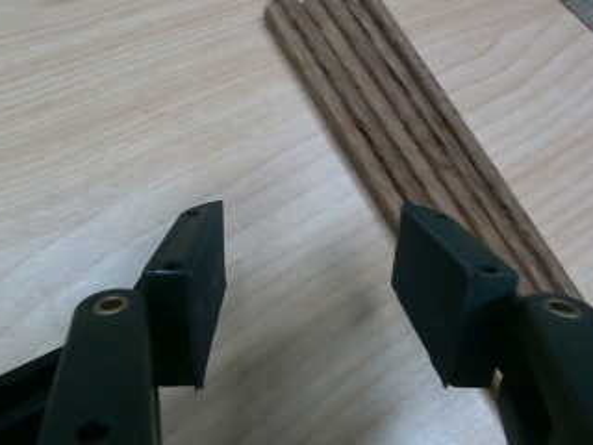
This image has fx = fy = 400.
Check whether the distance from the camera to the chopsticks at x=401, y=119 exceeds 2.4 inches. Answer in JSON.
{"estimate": true}
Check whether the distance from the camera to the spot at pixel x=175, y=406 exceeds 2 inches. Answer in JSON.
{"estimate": true}
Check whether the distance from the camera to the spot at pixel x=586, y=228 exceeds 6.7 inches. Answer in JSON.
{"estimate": false}
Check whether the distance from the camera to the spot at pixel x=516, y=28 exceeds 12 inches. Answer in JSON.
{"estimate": false}
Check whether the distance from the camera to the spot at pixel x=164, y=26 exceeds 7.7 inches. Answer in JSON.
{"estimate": false}
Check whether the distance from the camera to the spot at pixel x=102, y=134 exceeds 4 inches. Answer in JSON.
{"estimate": true}
